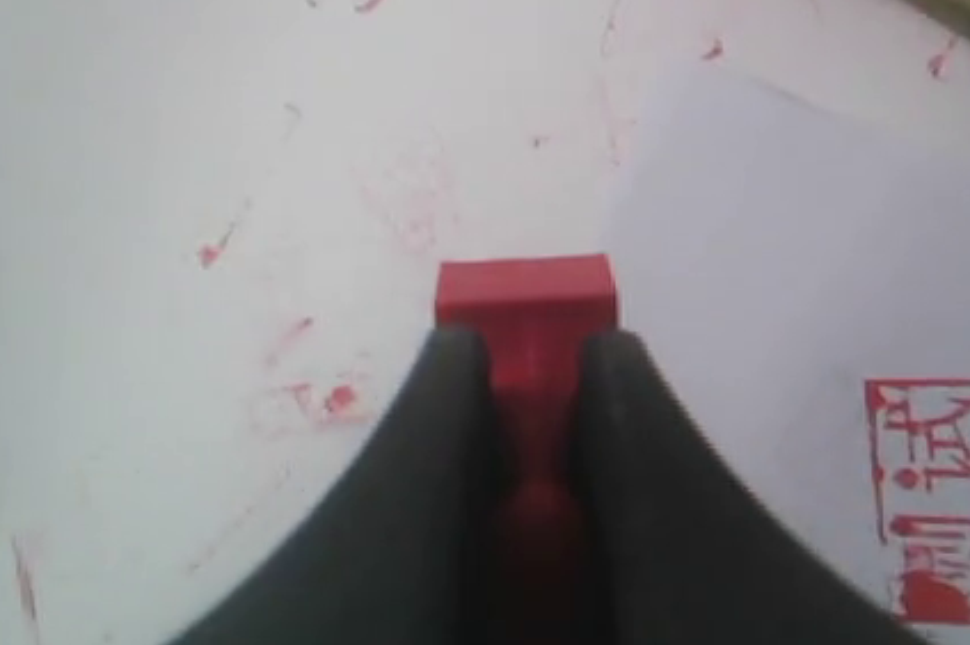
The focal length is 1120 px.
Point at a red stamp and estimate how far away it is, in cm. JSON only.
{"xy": [932, 428], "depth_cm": 18.4}
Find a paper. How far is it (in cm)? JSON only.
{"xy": [856, 307], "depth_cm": 18.9}
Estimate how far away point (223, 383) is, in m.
0.238
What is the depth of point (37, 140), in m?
0.261
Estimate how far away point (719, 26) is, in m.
0.199
